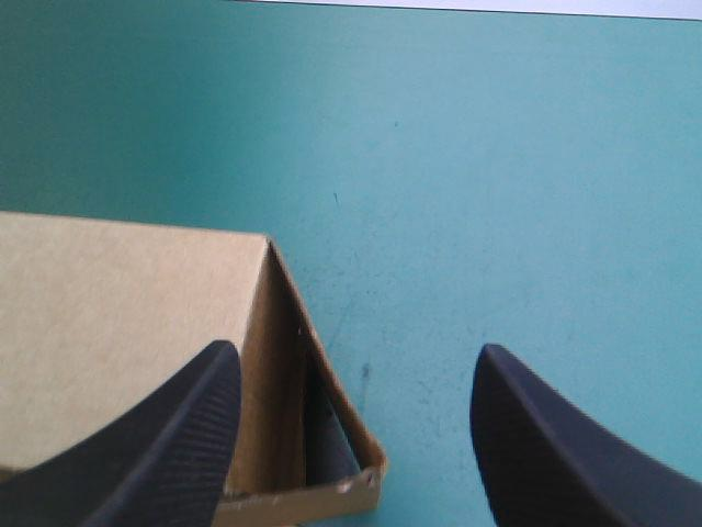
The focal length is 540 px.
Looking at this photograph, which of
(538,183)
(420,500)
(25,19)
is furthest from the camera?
(25,19)

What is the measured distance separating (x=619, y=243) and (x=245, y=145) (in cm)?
31.8

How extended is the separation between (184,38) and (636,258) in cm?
45.0

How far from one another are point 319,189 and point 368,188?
1.60 inches

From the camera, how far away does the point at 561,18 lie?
0.527 m

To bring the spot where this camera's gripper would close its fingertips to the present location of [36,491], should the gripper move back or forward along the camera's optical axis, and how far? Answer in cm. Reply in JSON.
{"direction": "back", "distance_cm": 5.8}

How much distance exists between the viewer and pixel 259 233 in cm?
44.0

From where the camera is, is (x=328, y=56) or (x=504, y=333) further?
(x=328, y=56)

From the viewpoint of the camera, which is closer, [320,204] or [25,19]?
[320,204]

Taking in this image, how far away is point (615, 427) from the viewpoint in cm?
36.7

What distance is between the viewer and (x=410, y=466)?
362mm

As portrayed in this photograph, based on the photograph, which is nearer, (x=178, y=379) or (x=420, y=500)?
(x=178, y=379)

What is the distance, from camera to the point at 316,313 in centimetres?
41.0

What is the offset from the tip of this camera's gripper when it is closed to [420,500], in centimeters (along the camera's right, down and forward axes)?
(4.5, 13.7, 23.1)

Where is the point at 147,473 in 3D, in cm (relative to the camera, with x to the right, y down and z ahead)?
(-2.6, 3.1, 7.1)

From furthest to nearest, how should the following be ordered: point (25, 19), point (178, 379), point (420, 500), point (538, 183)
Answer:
point (25, 19), point (538, 183), point (420, 500), point (178, 379)

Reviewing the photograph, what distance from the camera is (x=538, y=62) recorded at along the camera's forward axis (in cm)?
50.5

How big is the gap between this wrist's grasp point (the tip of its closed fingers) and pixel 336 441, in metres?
0.269

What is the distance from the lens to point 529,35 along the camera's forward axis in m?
0.519

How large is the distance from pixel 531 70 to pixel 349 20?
0.182 m

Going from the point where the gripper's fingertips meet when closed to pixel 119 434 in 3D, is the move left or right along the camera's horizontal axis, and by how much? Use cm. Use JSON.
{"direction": "left", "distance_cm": 3.5}

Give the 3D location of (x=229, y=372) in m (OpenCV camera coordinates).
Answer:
(-0.024, 0.027, 0.110)

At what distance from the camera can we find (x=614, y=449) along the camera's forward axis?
7.9cm

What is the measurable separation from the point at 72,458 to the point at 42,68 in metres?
0.553

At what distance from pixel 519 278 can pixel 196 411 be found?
1.177 feet

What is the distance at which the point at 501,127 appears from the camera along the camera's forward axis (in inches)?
18.70

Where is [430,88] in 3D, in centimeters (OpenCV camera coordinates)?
(7.4, -13.7, 49.7)
